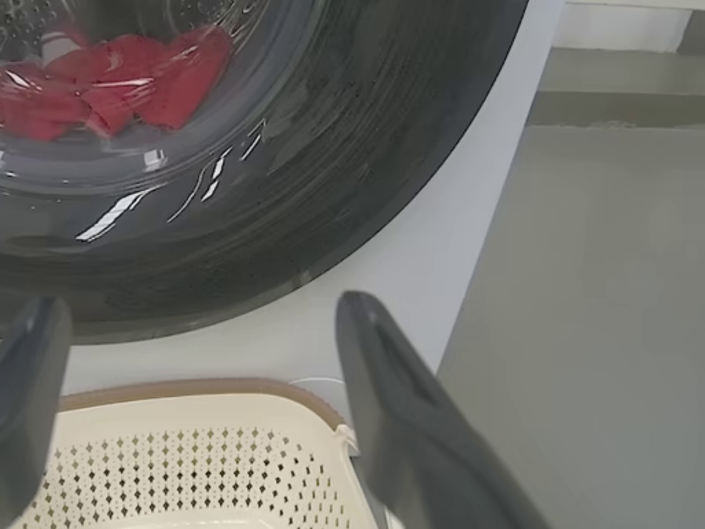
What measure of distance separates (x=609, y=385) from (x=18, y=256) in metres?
0.61

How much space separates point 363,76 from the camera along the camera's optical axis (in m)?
0.35

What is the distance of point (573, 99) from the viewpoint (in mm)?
1226

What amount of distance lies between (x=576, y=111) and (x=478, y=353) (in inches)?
25.61

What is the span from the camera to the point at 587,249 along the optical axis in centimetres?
95.0

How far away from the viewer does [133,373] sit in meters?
0.48

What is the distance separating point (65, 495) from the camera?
1.651 ft

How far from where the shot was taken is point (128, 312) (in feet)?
1.28

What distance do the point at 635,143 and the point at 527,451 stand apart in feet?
2.36

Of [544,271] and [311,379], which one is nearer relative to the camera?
[311,379]

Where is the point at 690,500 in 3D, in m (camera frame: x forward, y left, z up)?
(0.669, -0.286, -0.203)

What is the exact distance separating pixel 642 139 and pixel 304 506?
3.086 feet

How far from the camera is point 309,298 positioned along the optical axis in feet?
1.57

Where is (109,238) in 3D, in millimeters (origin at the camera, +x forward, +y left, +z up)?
(368, 139, 14)

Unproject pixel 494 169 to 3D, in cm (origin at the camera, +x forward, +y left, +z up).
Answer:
(44.8, -8.7, 6.0)

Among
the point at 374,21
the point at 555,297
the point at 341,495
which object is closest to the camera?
the point at 374,21

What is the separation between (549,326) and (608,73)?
0.66m

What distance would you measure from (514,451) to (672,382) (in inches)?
8.53

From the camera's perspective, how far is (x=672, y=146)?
1215 mm

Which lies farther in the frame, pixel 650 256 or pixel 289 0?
pixel 650 256

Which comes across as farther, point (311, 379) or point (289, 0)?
point (311, 379)

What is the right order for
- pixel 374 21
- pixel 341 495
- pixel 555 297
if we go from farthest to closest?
pixel 555 297
pixel 341 495
pixel 374 21

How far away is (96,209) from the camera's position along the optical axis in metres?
0.37
